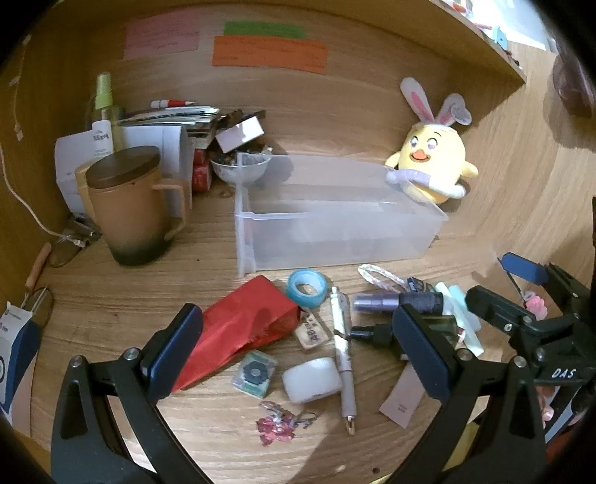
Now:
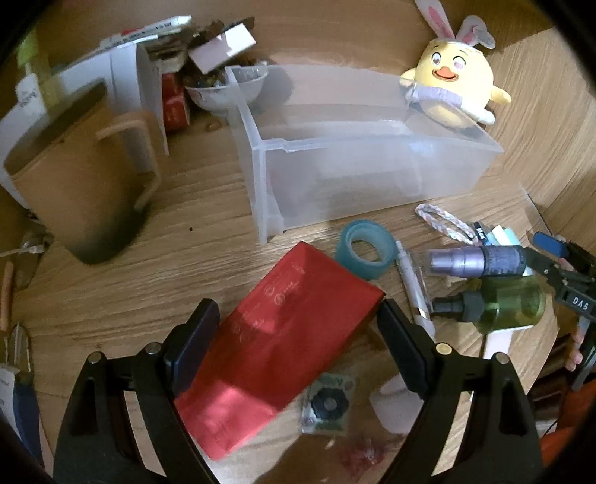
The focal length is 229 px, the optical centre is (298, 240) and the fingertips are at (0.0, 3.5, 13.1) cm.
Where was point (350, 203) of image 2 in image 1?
[308, 258]
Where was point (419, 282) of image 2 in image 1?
[343, 314]
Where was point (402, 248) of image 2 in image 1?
[337, 291]
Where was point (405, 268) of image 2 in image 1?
[333, 303]
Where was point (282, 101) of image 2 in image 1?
[281, 180]
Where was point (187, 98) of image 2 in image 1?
[210, 169]
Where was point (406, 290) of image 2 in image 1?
[333, 318]
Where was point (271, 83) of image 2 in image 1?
[274, 166]
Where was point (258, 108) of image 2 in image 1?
[260, 185]
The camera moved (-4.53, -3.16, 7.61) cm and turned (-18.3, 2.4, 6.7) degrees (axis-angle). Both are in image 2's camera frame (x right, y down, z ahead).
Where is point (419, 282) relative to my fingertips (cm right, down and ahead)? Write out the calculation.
In image 1: (343, 314)
Lens distortion: too large to triangulate
Estimated depth ≈ 14.0 cm
Right of the camera ≈ 8.3 cm
Down from the camera ≈ 2.9 cm
From the fingertips = (right, down, depth) − fingertips = (8.3, 2.9, 14.0) − (0.0, 3.5, 13.1) = (8.3, -0.6, 0.9) cm
Between the fingers? no
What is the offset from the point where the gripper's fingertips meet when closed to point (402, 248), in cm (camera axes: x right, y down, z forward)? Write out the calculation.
In image 1: (337, 291)
Lens distortion: too large to triangulate
Estimated depth ≈ 15.3 cm
Right of the camera ≈ 7.6 cm
Down from the camera ≈ 0.6 cm
From the fingertips = (right, down, depth) − fingertips = (7.6, 0.6, 15.3) − (0.0, 3.5, 13.1) = (7.6, -2.9, 2.2) cm
Between the fingers? no
